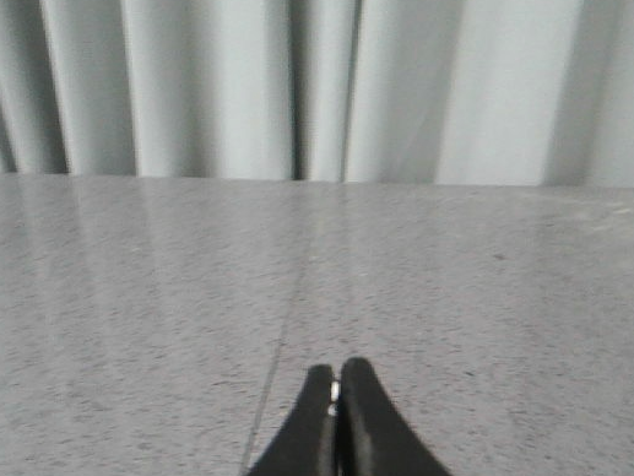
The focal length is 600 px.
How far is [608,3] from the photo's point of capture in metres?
0.620

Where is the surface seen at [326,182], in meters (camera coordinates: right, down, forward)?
(0.012, -0.066, 0.711)

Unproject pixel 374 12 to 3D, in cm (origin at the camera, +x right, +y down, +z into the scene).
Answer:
(6.0, -23.2, 62.7)

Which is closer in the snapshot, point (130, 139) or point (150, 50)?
point (150, 50)

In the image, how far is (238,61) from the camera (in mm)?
672

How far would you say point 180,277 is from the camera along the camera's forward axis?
497 mm

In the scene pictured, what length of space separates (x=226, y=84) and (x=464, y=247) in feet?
1.089

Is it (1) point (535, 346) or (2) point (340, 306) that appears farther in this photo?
(2) point (340, 306)

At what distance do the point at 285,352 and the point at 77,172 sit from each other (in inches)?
18.68

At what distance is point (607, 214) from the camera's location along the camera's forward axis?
61.0 centimetres

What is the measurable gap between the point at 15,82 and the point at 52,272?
1.074ft

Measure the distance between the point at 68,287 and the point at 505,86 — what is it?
1.594ft

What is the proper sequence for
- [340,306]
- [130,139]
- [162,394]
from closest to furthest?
1. [162,394]
2. [340,306]
3. [130,139]

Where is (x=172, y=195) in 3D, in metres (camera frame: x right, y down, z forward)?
(-0.160, -0.047, 0.677)

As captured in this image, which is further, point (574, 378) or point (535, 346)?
point (535, 346)

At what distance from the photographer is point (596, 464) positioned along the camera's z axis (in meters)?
0.304

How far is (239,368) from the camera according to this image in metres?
0.382

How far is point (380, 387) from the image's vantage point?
0.324ft

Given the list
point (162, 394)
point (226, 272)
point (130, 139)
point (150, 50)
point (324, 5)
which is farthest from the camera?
point (130, 139)

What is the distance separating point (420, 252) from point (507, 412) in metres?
0.214

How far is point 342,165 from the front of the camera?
28.13 inches

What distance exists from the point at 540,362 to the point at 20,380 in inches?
12.72

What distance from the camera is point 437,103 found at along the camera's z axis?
69.2cm
